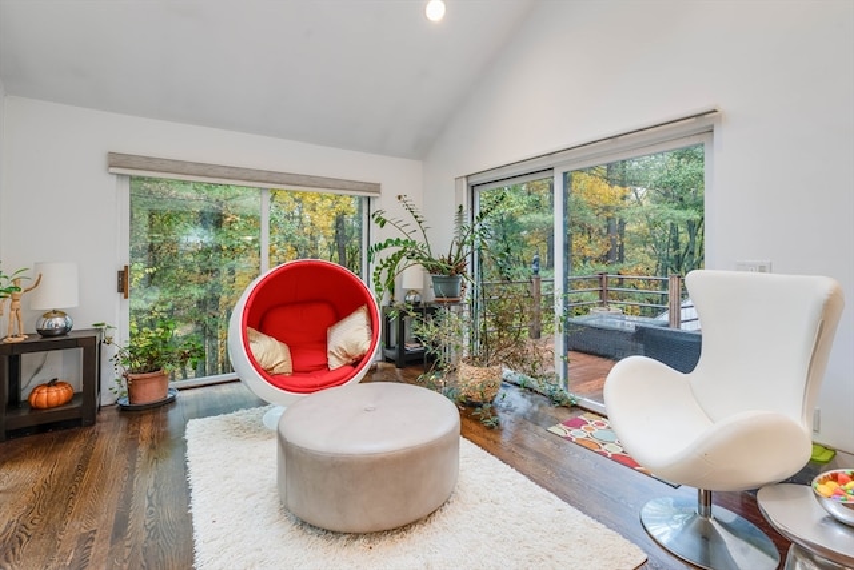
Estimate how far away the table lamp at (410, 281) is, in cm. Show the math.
Edges: (416, 265), (414, 302)
Physical span ≈ 37.3 cm
Apparent span = √((416 - 414)² + (302 - 265)²) = 37 px
Focal length ≈ 410 px
Distance from the camera = focal length · physical span / apparent span = 410 · 37.3 / 37 = 413.3 cm
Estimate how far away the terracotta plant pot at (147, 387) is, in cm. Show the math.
Edges: (126, 386), (169, 386)
Physical span ≈ 31.9 cm
Apparent span = 169 - 126 = 43 px
Distance from the camera = focal length · physical span / apparent span = 410 · 31.9 / 43 = 304.2 cm
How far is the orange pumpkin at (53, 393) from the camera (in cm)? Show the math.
Edges: (28, 403), (72, 386)
Physical span ≈ 31.0 cm
Apparent span = √((72 - 28)² + (403 - 386)²) = 47 px
Distance from the camera = focal length · physical span / apparent span = 410 · 31.0 / 47 = 270.4 cm
